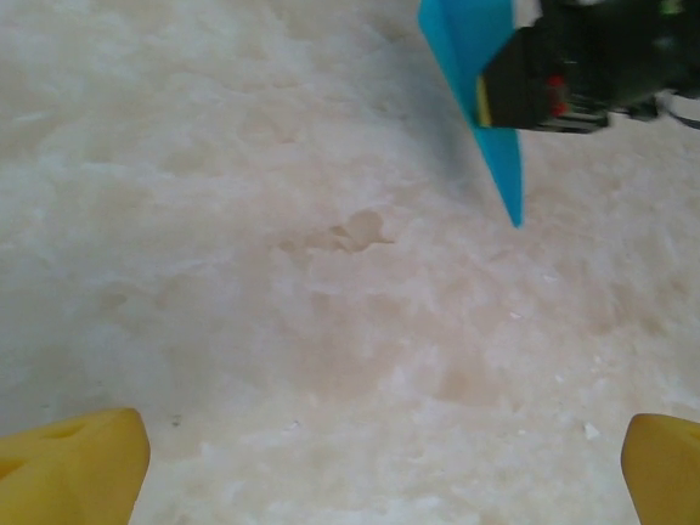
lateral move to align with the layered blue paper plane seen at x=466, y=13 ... right 5.3 cm
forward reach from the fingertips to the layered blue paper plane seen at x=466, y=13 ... 28.6 cm
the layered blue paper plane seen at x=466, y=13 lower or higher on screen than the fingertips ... higher
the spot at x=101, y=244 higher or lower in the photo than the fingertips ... higher
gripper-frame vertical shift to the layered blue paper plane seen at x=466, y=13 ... up 8.1 cm
